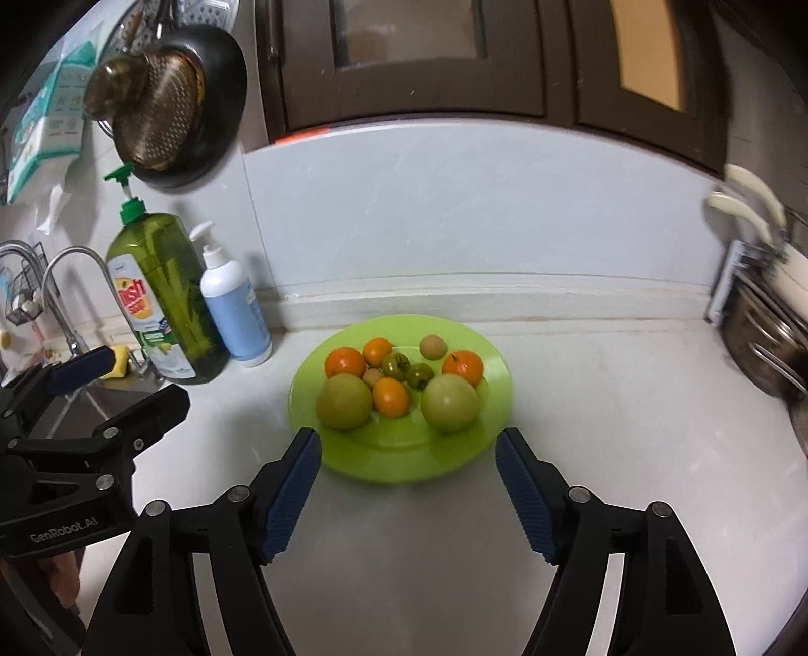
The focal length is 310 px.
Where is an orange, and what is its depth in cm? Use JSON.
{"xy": [390, 397], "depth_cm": 27.3}
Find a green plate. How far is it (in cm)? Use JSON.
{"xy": [404, 465], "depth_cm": 23.7}
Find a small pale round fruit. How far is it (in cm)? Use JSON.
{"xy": [433, 346], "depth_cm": 33.4}
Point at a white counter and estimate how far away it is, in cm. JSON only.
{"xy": [606, 429], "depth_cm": 25.5}
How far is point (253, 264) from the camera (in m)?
0.371
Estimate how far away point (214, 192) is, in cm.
30.1
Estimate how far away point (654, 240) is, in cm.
31.9
